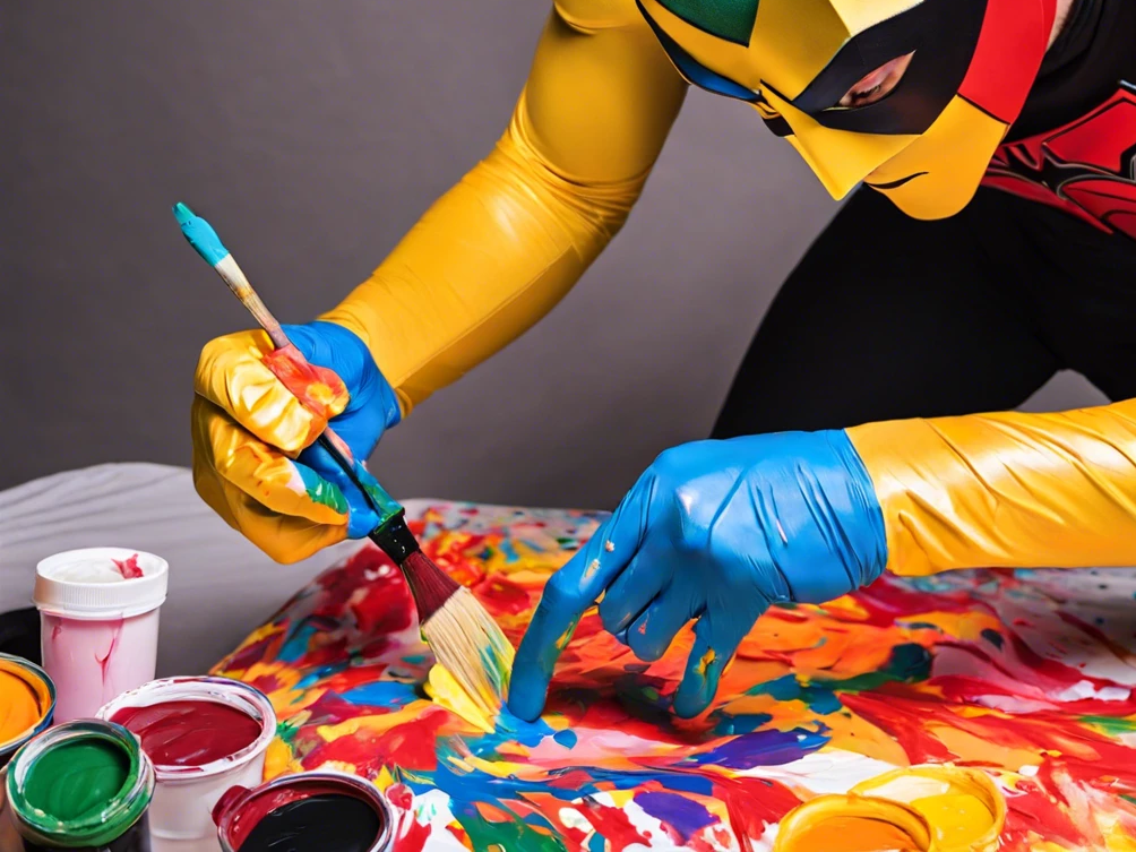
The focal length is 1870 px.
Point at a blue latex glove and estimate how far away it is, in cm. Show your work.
Position in the image: (713, 554)
Opposite edges: (511, 671), (867, 472)
Size in the image = √((867 − 511)² + (671 − 472)²) = 408 px
Physical size ≈ 18.2 cm
Depth = focal length × physical size ÷ size in the image = 1870 × 18.2 ÷ 408 = 83.4 cm
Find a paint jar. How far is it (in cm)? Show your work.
Position in the image: (100, 624)
Opposite edges: (82, 717), (113, 548)
Size in the image = √((113 − 82)² + (717 − 548)²) = 172 px
Physical size ≈ 7.5 cm
Depth = focal length × physical size ÷ size in the image = 1870 × 7.5 ÷ 172 = 81.5 cm
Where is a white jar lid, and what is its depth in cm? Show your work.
Position in the image: (101, 583)
Opposite edges: (33, 586), (166, 579)
Size in the image = √((166 − 33)² + (586 − 579)²) = 133 px
Physical size ≈ 5.8 cm
Depth = focal length × physical size ÷ size in the image = 1870 × 5.8 ÷ 133 = 81.5 cm
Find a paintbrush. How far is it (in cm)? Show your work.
Position in the image: (393, 533)
Opposite edges: (178, 203), (500, 706)
Size in the image = √((500 − 178)² + (706 − 203)²) = 597 px
Physical size ≈ 28.1 cm
Depth = focal length × physical size ÷ size in the image = 1870 × 28.1 ÷ 597 = 88.0 cm
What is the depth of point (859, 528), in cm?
83.1
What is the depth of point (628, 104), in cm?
100.7
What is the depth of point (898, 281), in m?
1.130
